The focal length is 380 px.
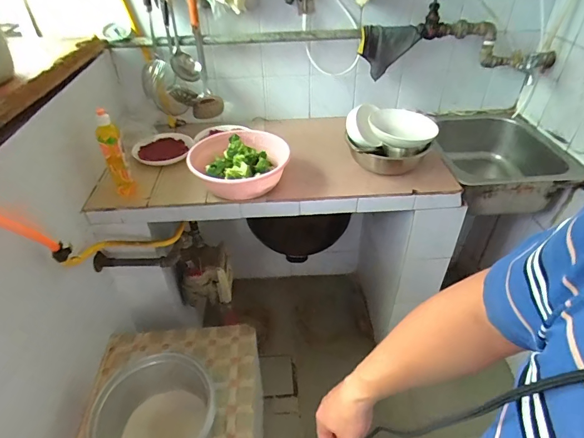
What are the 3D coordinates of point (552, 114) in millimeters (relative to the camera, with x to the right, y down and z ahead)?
(716, -287, 1048)

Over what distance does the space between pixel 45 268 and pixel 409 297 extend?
1.012 metres

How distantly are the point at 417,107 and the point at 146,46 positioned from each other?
84.5cm

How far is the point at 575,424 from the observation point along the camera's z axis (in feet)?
0.610

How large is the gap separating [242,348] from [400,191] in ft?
1.902

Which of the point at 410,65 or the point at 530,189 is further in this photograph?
the point at 410,65

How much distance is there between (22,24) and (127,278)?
74.0cm

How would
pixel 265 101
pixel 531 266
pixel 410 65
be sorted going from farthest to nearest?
pixel 265 101
pixel 410 65
pixel 531 266

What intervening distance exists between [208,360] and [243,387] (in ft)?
0.402

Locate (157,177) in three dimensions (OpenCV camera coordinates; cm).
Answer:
(-36.4, -11.2, 103.1)

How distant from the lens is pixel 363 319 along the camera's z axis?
1.461 metres

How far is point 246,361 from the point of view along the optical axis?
3.305 ft

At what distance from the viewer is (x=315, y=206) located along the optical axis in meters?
0.968

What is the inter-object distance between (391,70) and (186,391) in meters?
1.011

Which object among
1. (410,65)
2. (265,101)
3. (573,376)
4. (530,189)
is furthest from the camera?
(265,101)

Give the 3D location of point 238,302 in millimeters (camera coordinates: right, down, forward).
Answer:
(-237, 370, 1687)

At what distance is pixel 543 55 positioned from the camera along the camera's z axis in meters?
0.982

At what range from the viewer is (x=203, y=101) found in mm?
1130

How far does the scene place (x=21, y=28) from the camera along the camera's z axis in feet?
3.367

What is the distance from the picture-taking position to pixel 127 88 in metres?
1.111

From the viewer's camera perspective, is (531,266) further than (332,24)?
No

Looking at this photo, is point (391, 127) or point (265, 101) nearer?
point (391, 127)

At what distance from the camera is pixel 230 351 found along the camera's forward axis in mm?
1013
